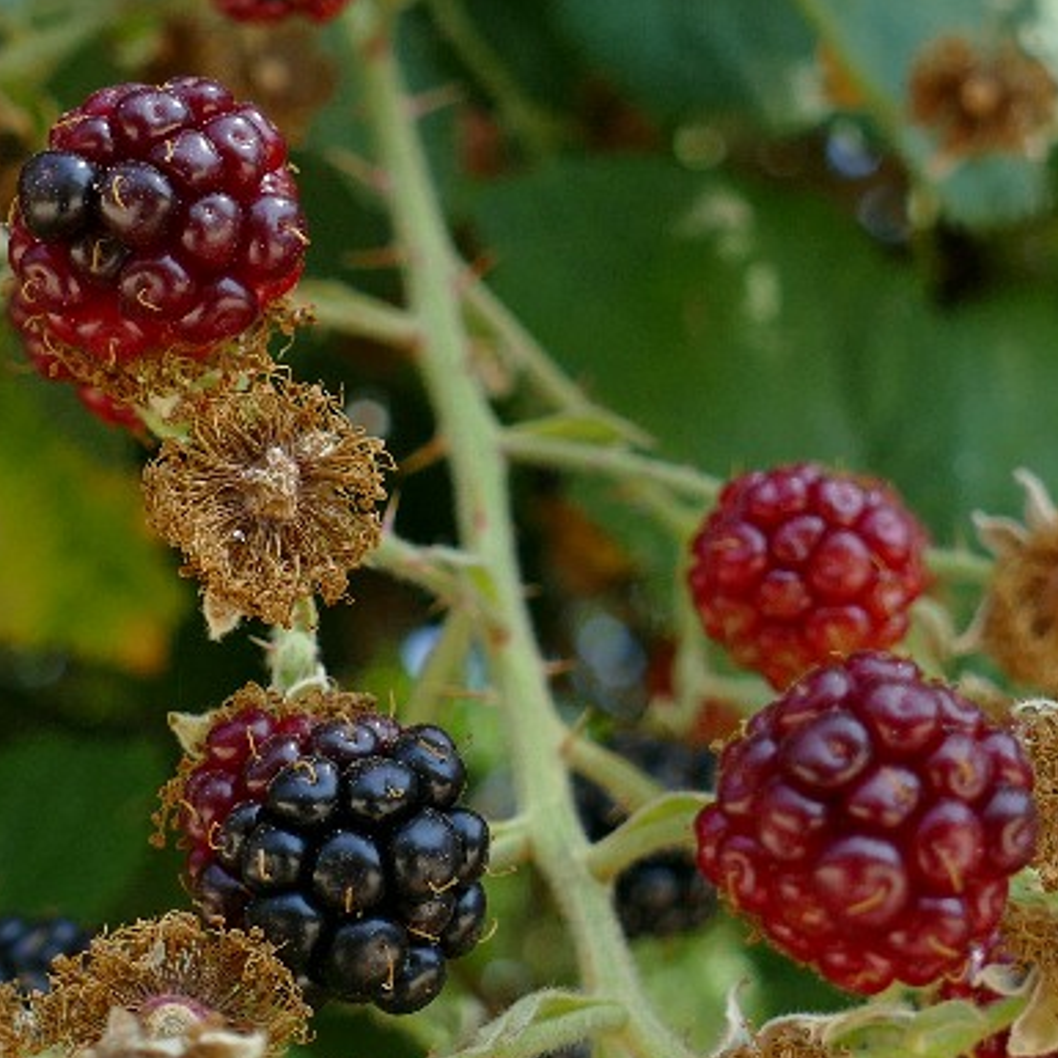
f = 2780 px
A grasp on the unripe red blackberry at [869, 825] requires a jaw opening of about 1.7 centimeters.
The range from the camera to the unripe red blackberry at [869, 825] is 15.1 centimeters.
